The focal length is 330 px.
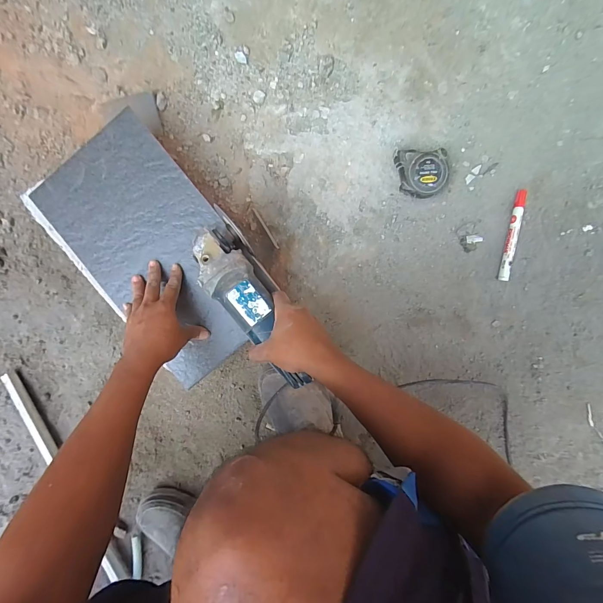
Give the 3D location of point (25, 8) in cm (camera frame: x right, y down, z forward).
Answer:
(-51.3, -54.3, 60.6)

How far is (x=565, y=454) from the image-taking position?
1.907ft

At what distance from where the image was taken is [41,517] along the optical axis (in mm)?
268

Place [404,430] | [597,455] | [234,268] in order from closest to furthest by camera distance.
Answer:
[404,430]
[234,268]
[597,455]

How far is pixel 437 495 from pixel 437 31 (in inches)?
25.48

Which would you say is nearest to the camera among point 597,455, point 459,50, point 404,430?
point 404,430

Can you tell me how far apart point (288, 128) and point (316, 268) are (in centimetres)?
23.7

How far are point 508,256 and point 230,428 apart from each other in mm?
581

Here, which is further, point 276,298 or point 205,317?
point 205,317

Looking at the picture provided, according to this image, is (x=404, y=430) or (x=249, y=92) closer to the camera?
(x=404, y=430)

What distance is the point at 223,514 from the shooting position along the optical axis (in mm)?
185

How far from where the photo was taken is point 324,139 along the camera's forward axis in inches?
21.25

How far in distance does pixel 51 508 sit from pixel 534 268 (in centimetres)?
70.7

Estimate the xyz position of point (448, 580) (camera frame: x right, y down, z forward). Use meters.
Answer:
(0.119, 0.227, 0.266)

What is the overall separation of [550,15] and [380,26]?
10.38 inches

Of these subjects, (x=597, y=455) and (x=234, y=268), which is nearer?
(x=234, y=268)

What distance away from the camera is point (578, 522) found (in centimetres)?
22.7

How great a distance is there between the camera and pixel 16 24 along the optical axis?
60.9 centimetres

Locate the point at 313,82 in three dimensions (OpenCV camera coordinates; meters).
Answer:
(0.019, -0.361, 0.538)

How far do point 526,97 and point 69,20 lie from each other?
807mm

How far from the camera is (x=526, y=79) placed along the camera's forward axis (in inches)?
20.63

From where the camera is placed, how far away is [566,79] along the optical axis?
1.690ft

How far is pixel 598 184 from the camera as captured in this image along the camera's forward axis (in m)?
0.525
